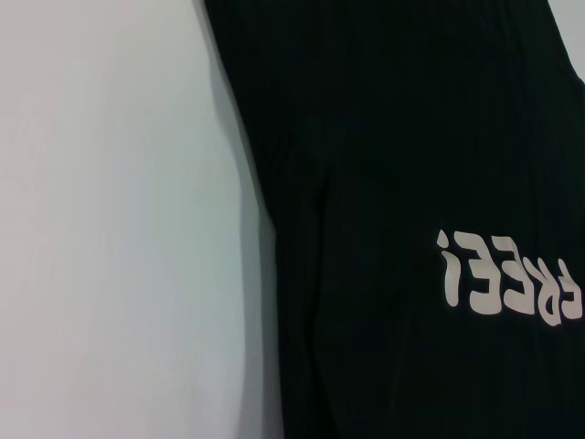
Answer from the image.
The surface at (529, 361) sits 337 millimetres from the camera.
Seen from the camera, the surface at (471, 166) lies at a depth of 383 millimetres.
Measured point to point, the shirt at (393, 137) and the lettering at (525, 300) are 137 millimetres apart.
